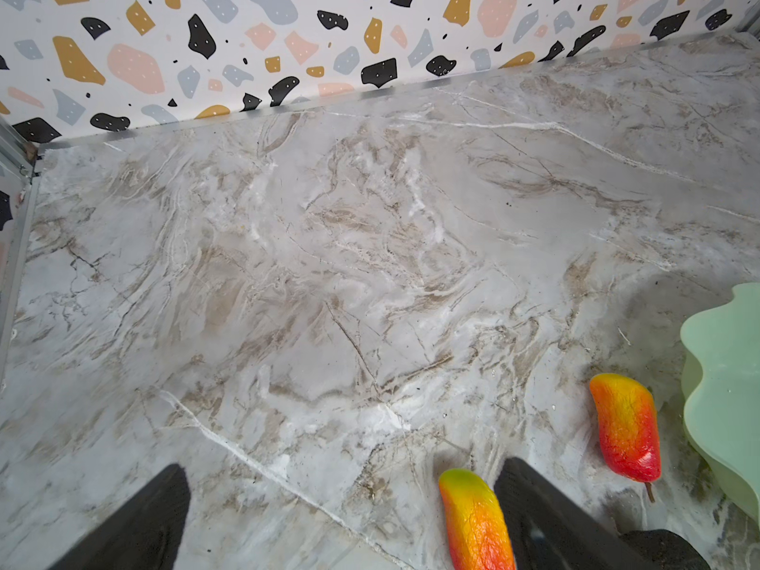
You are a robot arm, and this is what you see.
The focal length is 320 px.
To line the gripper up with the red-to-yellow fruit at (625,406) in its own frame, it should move 24 centimetres right and 11 centimetres down.
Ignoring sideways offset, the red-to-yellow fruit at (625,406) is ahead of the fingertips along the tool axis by 13 centimetres.
